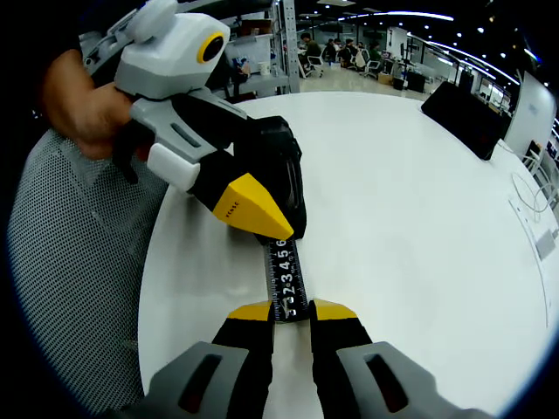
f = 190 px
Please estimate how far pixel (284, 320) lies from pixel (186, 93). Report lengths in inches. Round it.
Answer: 8 in
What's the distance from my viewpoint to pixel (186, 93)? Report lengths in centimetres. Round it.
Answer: 12 cm
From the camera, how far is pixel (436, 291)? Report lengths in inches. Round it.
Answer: 4 in
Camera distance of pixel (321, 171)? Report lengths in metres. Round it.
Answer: 0.21 m
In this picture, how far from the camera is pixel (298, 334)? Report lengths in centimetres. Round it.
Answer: 11 cm
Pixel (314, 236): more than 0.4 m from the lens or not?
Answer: no
